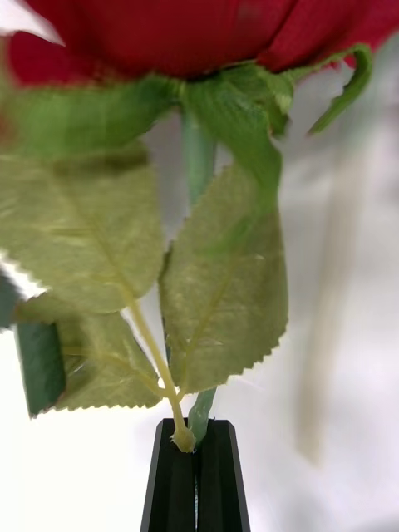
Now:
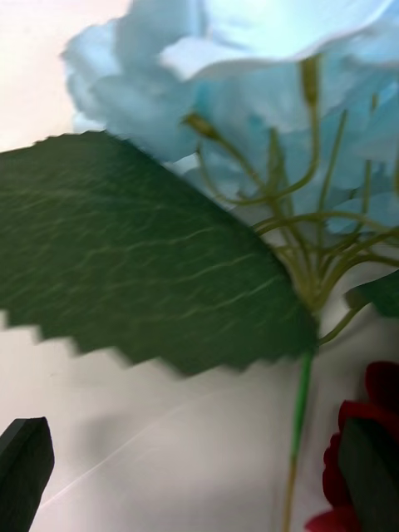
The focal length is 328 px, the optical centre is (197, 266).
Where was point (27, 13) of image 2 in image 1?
out of view
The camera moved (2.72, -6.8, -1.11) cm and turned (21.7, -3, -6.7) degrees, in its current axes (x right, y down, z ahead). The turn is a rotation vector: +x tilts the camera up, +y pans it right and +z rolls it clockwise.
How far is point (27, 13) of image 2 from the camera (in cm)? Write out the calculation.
In image 1: out of view, so can't triangulate
Depth ~ 14.7 cm
